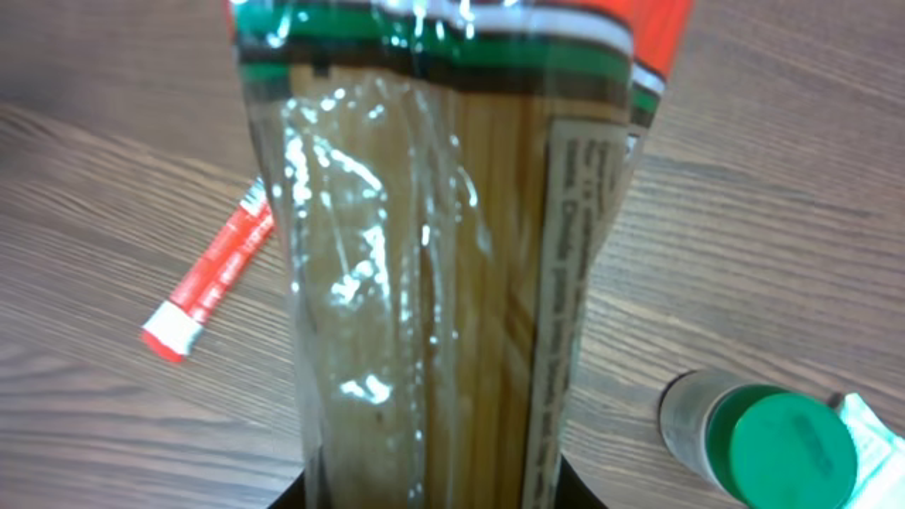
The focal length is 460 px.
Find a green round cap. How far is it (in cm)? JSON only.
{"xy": [793, 457], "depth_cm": 23.2}
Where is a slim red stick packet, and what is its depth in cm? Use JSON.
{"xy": [174, 325], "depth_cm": 31.6}
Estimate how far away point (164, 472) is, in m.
0.311
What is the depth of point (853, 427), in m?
0.293
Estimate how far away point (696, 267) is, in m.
0.326
